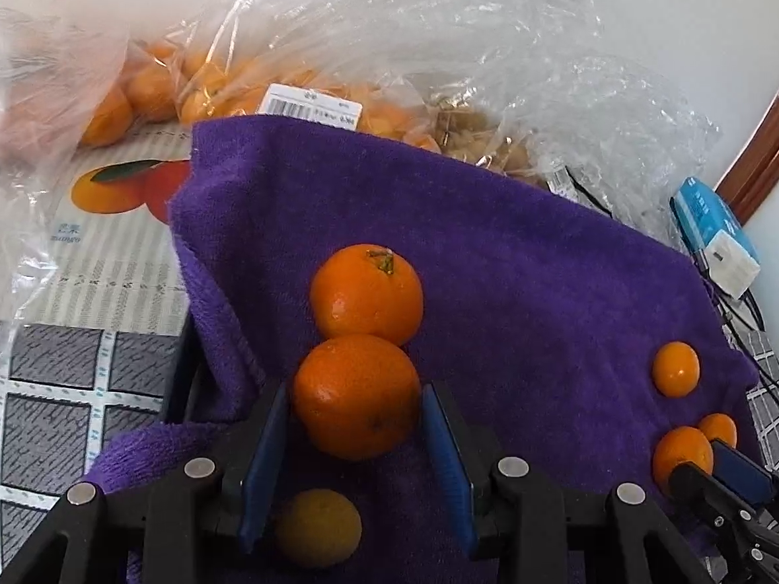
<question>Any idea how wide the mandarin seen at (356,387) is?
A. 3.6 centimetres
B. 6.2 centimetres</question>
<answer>A.</answer>
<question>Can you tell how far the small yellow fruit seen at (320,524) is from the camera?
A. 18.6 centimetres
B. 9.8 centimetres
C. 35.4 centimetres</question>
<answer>B.</answer>
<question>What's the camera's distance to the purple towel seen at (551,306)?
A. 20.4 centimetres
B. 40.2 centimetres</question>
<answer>A.</answer>
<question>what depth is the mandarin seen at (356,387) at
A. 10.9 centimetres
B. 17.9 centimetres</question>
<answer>A.</answer>
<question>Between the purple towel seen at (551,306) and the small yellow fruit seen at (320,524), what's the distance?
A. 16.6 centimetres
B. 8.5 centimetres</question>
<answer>A.</answer>
